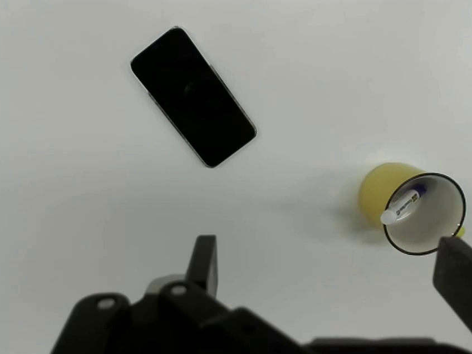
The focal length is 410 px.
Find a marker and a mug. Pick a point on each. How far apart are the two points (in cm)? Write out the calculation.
Marker: pixel (403, 206), depth ≈ 44.1 cm
Mug: pixel (379, 188), depth ≈ 46.7 cm
Gap across the image ≈ 2.6 cm
Depth gap = 46.7 − 44.1 = 2.6 cm
Distance = √(gap across the image² + depth gap²) = √(2.6² + 2.6²) = 3.7 cm
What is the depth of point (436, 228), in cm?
47.9
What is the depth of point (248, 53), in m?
0.455
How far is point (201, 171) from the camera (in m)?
0.489
